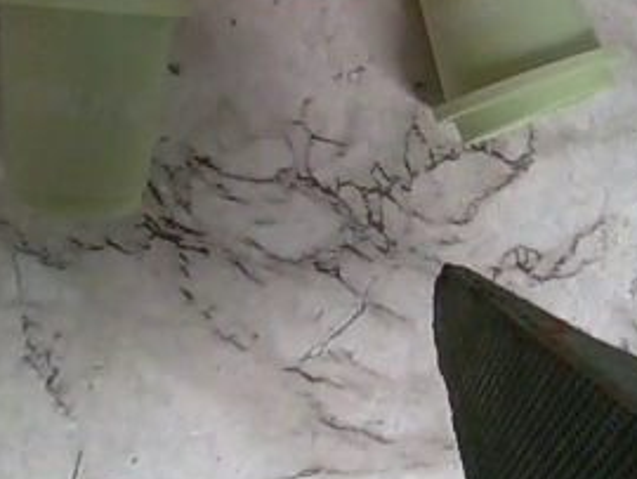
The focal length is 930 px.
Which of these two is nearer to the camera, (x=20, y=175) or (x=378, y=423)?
(x=20, y=175)

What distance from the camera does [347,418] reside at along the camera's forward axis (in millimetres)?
201

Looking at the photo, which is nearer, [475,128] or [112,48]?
[112,48]

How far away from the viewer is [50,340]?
0.175 metres

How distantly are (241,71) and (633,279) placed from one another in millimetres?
104

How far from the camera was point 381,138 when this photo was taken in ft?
0.646

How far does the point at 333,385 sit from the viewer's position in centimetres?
19.9

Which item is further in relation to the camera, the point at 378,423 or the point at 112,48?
the point at 378,423

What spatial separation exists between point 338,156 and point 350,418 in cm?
5.5

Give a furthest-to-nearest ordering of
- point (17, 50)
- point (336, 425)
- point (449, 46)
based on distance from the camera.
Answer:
1. point (336, 425)
2. point (449, 46)
3. point (17, 50)

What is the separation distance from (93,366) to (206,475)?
0.108ft

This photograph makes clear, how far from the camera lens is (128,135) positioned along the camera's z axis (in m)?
0.156

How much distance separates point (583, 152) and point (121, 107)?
111 millimetres

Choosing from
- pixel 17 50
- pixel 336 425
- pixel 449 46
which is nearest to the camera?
pixel 17 50

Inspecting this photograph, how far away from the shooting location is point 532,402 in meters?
0.114

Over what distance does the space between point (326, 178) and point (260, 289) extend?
1.05 inches

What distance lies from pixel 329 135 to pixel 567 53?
48 millimetres

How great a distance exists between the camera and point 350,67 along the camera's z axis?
193 millimetres

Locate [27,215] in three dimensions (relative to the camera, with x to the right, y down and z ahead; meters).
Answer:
(-0.056, -0.004, 0.171)

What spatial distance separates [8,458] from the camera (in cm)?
17.5

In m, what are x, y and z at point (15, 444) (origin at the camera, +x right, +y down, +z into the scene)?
(-0.058, 0.040, 0.175)

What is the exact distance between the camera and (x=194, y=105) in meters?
0.181

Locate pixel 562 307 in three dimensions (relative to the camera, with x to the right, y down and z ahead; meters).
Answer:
(0.053, 0.015, 0.218)
